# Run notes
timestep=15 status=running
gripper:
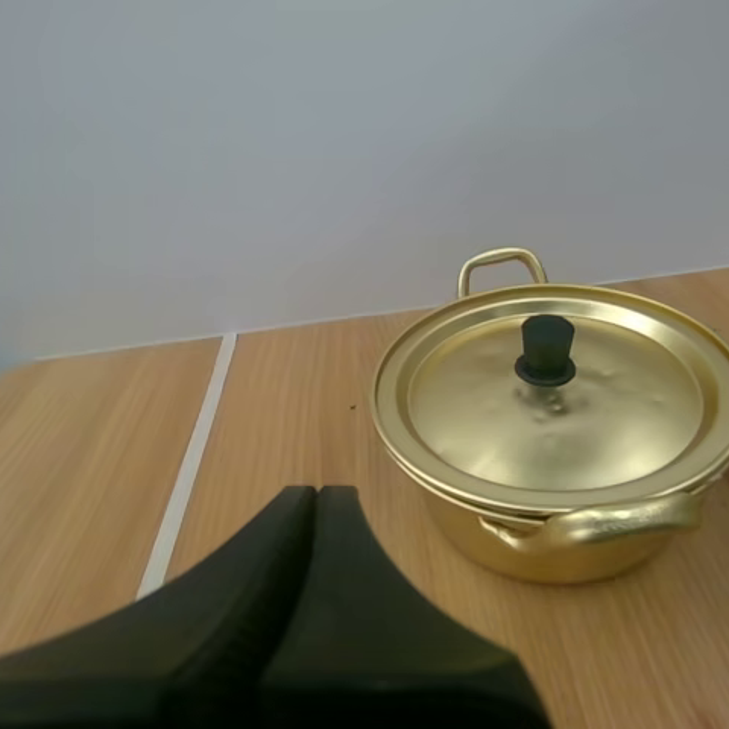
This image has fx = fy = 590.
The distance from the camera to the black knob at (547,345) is 26 cm.
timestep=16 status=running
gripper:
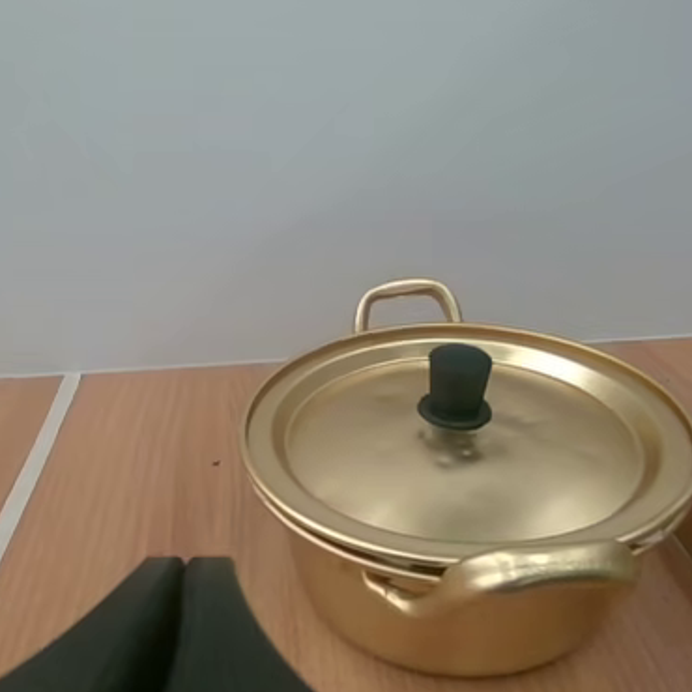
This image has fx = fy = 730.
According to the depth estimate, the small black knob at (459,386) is 27 cm from the camera.
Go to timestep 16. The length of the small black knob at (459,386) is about 3 cm.
